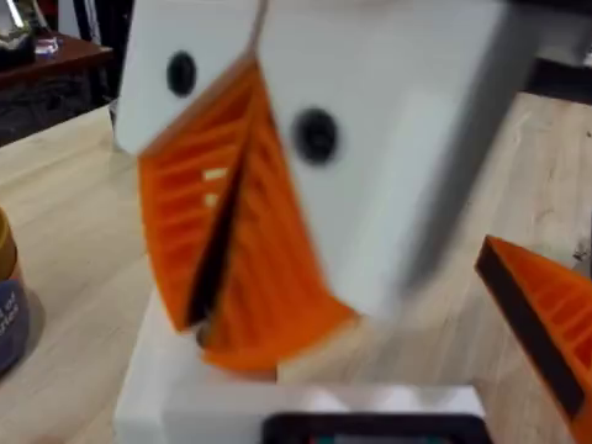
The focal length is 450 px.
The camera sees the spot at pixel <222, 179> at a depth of 0.133 m.
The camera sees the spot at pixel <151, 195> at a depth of 0.143 m.
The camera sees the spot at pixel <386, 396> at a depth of 0.085 m.
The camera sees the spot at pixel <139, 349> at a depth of 0.135 m.
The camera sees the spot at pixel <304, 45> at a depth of 0.094 m.
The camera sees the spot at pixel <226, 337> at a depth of 0.141 m.
